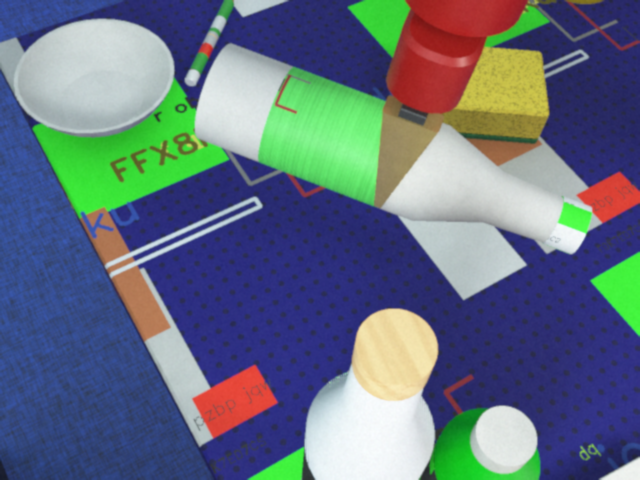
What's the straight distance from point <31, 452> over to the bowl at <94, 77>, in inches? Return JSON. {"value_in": 33.0}
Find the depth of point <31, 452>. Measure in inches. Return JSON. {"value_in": 49.8}
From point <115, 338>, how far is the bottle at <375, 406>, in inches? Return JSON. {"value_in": 45.7}
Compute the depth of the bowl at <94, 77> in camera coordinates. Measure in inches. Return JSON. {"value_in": 25.5}
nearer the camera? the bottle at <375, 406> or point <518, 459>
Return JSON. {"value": "bottle at <375, 406>"}
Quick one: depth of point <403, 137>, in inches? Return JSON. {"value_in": 14.6}
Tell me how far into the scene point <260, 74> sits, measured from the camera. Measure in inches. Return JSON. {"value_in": 17.0}
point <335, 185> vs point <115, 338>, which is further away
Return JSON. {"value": "point <115, 338>"}
